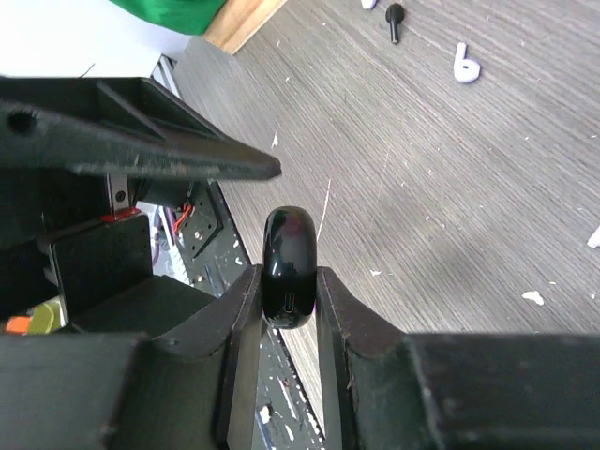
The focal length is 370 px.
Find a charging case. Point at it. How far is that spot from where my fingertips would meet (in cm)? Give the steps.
Where the fingertips would meet: at (289, 273), depth ≈ 14.9 cm
Charging case: at (289, 234), depth ≈ 13.1 cm
Forward = object depth − fingertip depth = 13.1 − 14.9 = -1.8 cm
Right of the fingertips ≈ 0.0 cm
Down from the fingertips ≈ -1.6 cm
Total distance = √(forward² + right² + down²) = √((-1.8)² + 0.0² + (-1.6)²) = 2.4 cm
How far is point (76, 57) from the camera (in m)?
0.61
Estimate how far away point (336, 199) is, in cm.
32.5
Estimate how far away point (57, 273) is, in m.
0.16
